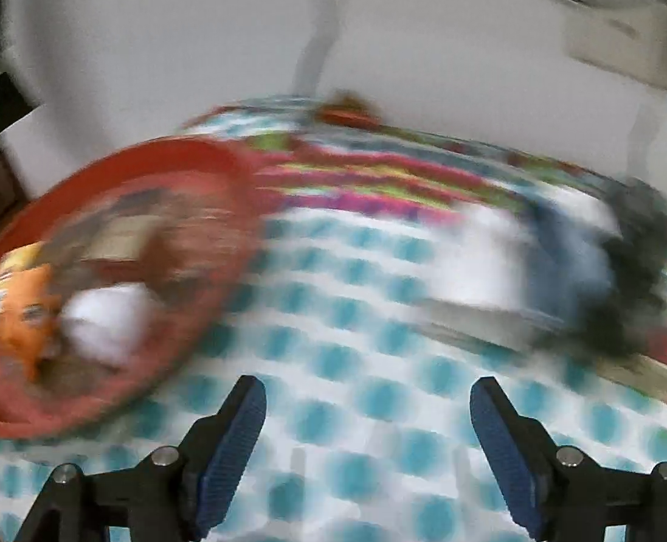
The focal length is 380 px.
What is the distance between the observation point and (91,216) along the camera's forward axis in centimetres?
34.0

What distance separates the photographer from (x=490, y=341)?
0.187 meters

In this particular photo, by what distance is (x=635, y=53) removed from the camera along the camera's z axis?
7.98 inches

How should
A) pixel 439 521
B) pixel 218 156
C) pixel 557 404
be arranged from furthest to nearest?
1. pixel 218 156
2. pixel 557 404
3. pixel 439 521

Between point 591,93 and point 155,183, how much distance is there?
1.474 ft

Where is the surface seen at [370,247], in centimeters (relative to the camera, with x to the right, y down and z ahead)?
(2.6, -1.7, 26.0)

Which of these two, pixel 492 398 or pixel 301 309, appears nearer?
pixel 492 398

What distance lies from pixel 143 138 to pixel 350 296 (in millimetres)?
665

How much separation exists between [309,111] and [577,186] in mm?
302

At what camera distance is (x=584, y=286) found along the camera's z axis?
143 mm

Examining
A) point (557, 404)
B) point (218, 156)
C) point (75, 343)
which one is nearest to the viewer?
point (557, 404)

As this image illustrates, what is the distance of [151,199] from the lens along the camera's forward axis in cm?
34.4

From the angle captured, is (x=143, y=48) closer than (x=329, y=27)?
No

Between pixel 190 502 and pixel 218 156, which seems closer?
pixel 190 502

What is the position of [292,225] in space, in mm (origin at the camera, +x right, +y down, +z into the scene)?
(-32, -35, 286)

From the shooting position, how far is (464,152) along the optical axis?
0.345 metres

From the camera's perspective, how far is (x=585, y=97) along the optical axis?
0.265 metres

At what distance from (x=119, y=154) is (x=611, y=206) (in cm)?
46.3

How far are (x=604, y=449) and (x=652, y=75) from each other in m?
0.313

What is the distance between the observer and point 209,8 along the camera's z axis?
0.395m

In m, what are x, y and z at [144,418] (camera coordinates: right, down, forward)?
(-0.111, 0.083, 0.184)

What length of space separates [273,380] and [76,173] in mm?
353

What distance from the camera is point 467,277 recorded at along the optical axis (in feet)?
0.585
